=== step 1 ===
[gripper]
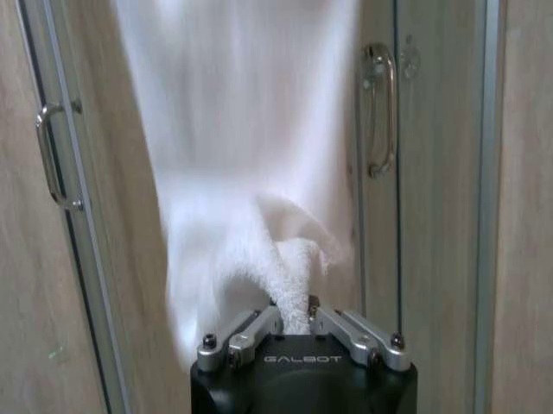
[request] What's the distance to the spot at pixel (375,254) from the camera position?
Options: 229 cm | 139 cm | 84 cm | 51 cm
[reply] 51 cm
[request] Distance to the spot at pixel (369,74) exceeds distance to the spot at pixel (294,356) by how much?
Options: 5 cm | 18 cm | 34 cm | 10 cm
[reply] 34 cm
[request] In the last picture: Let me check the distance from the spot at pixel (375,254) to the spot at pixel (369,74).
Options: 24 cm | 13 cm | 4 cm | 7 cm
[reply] 24 cm
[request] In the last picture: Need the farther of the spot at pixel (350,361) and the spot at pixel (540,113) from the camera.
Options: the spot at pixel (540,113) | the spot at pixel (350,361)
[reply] the spot at pixel (540,113)
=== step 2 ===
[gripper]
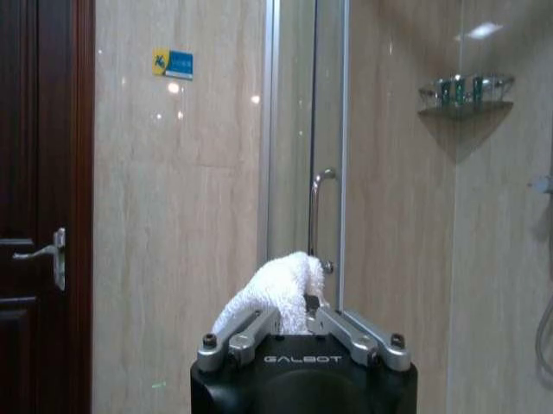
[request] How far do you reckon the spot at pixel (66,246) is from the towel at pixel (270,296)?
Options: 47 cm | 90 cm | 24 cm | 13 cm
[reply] 90 cm
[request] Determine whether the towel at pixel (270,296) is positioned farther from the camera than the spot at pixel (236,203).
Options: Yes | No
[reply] No
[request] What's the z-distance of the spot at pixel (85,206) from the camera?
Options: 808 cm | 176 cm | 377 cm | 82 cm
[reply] 82 cm
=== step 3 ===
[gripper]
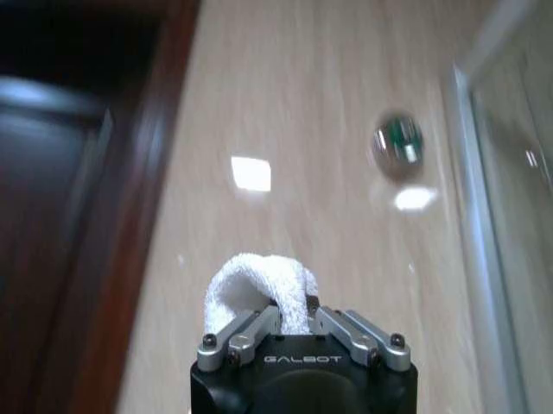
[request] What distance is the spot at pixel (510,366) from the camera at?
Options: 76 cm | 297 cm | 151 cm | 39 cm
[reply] 39 cm
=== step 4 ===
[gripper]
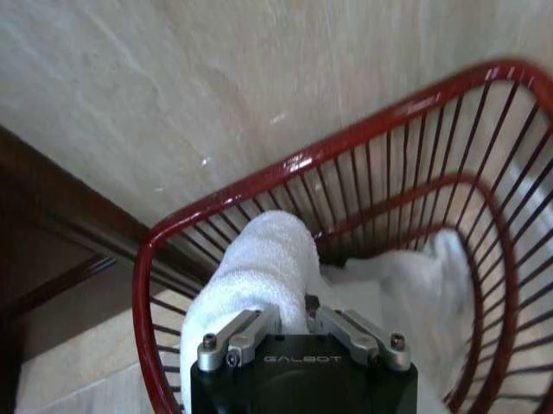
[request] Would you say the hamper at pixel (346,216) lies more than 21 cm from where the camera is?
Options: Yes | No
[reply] Yes
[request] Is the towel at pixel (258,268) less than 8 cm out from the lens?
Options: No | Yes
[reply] No
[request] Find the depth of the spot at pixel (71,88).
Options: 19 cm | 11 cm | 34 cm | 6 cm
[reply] 19 cm
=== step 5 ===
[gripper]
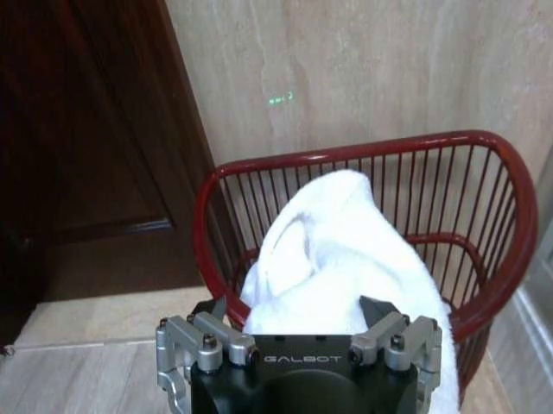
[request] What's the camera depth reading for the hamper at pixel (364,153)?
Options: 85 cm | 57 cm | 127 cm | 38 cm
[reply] 38 cm
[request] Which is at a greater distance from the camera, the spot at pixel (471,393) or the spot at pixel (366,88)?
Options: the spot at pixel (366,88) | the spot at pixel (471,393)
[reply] the spot at pixel (471,393)
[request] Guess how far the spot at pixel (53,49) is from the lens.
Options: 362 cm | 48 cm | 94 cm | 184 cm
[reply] 48 cm
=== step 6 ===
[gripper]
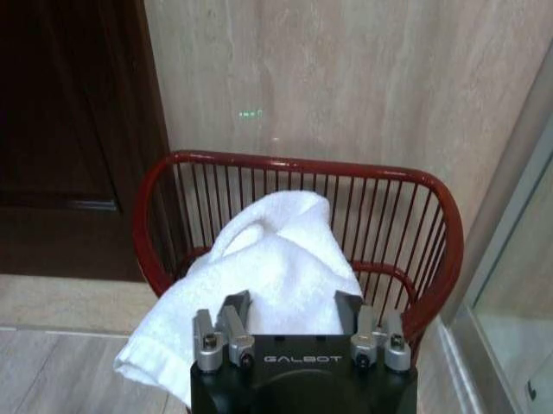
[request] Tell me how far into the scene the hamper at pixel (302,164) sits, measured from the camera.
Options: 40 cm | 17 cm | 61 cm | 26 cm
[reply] 40 cm
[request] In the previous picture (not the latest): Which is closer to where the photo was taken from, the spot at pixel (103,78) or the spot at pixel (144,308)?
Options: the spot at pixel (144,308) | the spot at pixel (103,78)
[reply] the spot at pixel (103,78)
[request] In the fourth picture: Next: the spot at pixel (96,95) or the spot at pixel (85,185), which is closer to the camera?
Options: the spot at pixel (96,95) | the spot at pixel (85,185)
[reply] the spot at pixel (96,95)
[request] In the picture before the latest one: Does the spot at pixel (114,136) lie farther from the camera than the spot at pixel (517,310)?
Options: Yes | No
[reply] Yes
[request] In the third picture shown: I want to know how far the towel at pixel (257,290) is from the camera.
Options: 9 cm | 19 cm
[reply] 19 cm
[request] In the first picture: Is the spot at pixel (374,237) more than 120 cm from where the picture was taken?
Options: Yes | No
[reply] No
